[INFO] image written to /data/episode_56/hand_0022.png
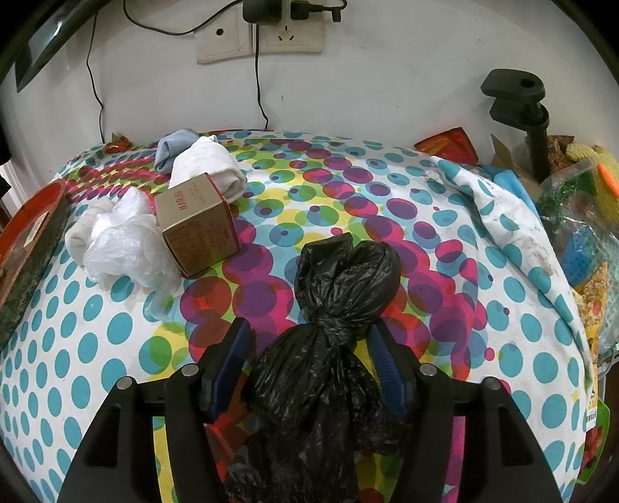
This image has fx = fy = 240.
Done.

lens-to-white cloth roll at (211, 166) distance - 0.155m
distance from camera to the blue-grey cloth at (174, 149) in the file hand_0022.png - 0.199m
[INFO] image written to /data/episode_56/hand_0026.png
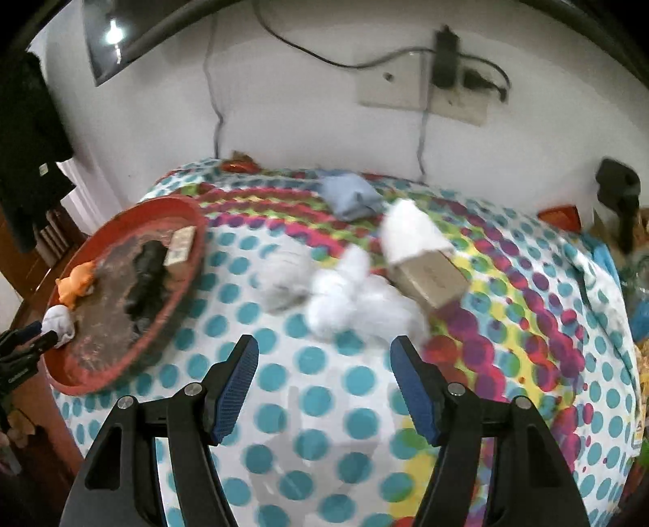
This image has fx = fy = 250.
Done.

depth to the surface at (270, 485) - 0.127m
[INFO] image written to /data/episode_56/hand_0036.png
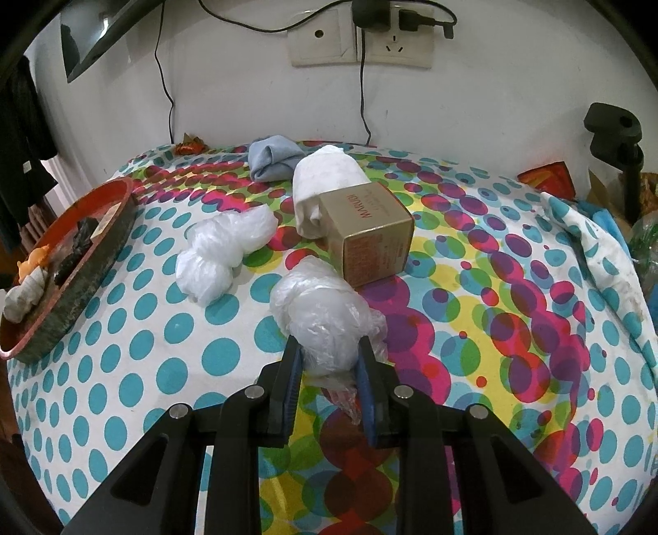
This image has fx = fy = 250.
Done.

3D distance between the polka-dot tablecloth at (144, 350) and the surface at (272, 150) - 0.199m
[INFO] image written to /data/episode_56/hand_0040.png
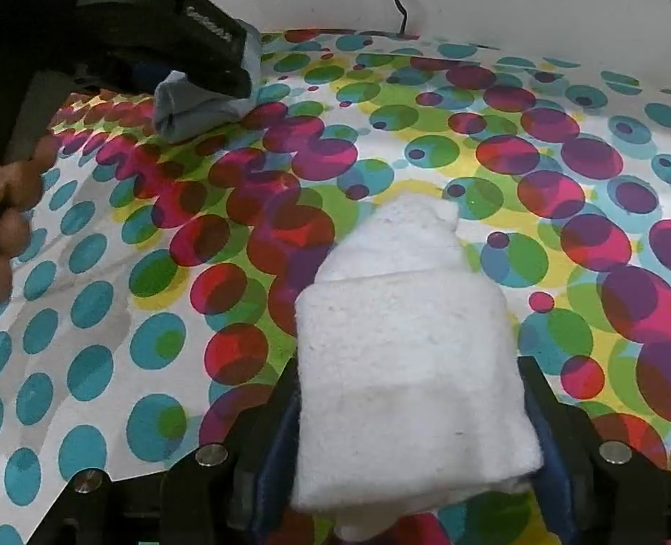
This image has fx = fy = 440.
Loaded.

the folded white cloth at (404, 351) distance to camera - 0.091m
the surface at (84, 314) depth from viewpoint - 0.171m
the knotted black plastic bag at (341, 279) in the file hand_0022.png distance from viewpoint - 0.110m
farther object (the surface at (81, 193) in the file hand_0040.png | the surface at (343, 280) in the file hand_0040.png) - the surface at (81, 193) in the file hand_0040.png
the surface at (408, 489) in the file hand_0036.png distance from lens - 0.040m
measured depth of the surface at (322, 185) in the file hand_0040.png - 0.188m
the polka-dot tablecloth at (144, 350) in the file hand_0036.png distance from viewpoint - 0.135m
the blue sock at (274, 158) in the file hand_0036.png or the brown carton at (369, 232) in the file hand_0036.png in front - the brown carton
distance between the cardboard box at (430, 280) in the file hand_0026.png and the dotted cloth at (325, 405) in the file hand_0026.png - 0.122m
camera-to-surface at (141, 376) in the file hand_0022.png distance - 0.102m
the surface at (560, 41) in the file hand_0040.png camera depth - 0.218m
